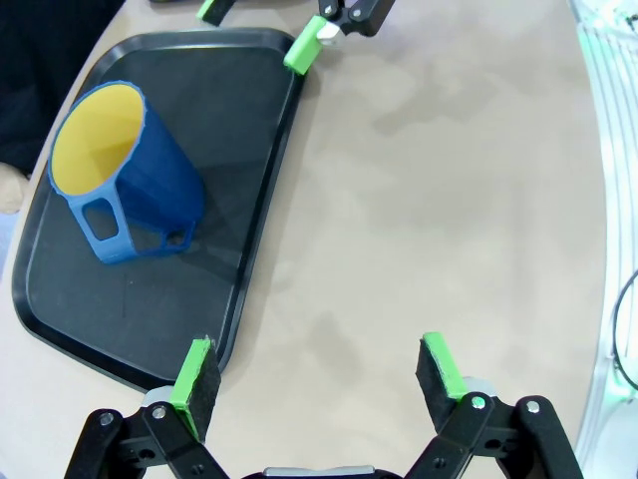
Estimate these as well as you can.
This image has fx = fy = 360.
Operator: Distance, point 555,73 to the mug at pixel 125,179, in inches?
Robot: 15.8 inches
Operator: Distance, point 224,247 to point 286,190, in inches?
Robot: 2.7 inches
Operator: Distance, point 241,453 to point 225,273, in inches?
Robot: 5.6 inches
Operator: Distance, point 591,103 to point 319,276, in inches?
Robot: 13.2 inches
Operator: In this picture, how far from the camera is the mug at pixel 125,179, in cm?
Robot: 17.4 centimetres
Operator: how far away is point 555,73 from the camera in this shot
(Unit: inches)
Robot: 11.4 inches
